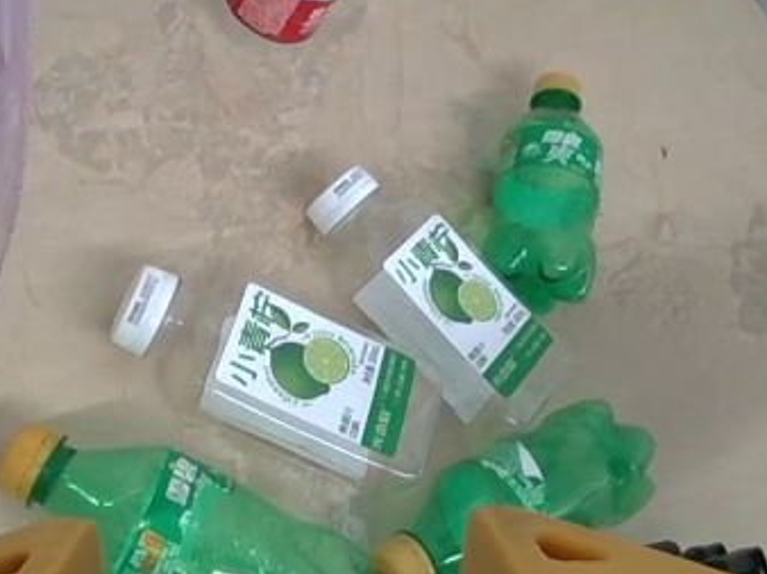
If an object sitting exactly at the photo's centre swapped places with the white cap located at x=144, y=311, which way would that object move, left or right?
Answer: Left.
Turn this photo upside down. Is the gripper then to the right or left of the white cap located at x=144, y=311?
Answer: Left.
